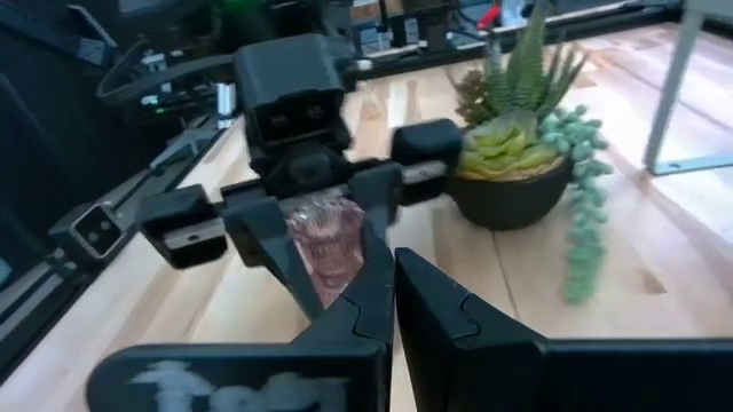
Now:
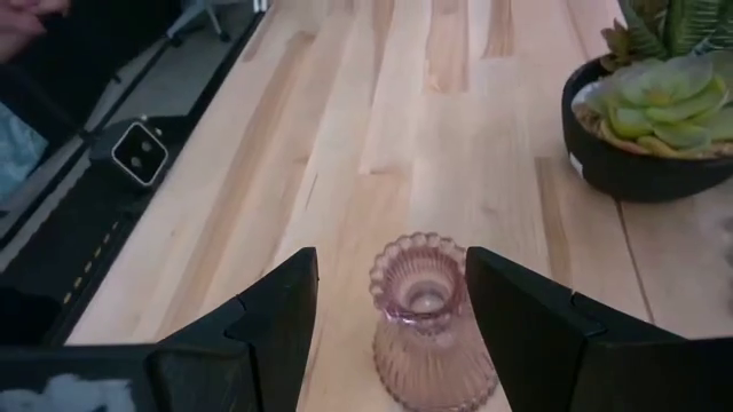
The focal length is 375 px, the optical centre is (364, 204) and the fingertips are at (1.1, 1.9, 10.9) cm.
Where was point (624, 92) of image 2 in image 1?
[467, 142]
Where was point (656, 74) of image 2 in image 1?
[485, 128]
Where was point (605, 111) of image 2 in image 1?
[458, 157]
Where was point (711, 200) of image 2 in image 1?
[557, 221]
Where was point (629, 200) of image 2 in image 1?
[499, 229]
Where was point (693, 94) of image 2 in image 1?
[506, 138]
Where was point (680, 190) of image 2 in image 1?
[522, 210]
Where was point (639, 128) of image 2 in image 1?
[474, 163]
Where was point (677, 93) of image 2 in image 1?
[497, 138]
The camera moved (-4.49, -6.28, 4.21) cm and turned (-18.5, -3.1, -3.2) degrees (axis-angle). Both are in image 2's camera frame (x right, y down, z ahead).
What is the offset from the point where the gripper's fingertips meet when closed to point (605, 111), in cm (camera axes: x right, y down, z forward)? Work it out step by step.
Match in image 1: (458, 157)
Lens distortion: small
With the camera's turn undone = (458, 157) rotated by (18.5, 3.1, 3.2) degrees = (497, 29)
Parallax in x = 497 - 605 = -108 px
Pixels from centre = 497 - 364 = 133 px
Depth = (focal length * move right - pixels from centre * move ahead) / parallax = (375 * (-4.49) - 133 * 4.21) / (-108) = (-1683.75 - 559.93) / (-108) = -2243.68 / (-108) = 20.8 cm
Right of the camera = (x - centre x) * depth / focal length = (605 - 364) * 20.8 / 375 = 13.4 cm
Down from the camera = (y - centre y) * depth / focal length = (111 - 204) * 20.8 / 375 = -5.2 cm
Offset = (right, down, depth) - fingertips = (13.4, -5.2, 20.8) - (1.1, 1.9, 10.9) = (12.3, -7.1, 9.9) cm
Is that point where the fingertips would close? no
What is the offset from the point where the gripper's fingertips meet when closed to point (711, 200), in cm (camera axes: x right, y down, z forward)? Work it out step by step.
Match in image 1: (557, 221)
Lens distortion: small
With the camera's turn undone = (557, 221) rotated by (18.5, 3.1, 3.2) degrees = (593, 108)
Parallax in x = 593 - 711 = -118 px
Pixels from centre = 593 - 364 = 229 px
Depth = (focal length * move right - pixels from centre * move ahead) / parallax = (375 * (-4.49) - 229 * 4.21) / (-118) = (-1683.75 - 964.09) / (-118) = -2647.84 / (-118) = 22.4 cm
Right of the camera: about 21.0 cm
Down from the camera: about -0.2 cm
Offset = (right, down, depth) - fingertips = (21.0, -0.2, 22.4) - (1.1, 1.9, 10.9) = (19.9, -2.1, 11.5) cm
Is that point where the fingertips would close? no
